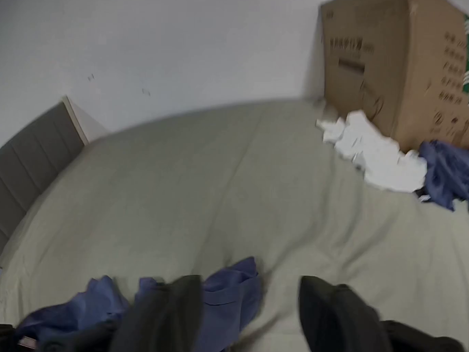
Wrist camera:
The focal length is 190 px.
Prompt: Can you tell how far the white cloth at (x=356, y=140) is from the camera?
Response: 446 millimeters, roughly.

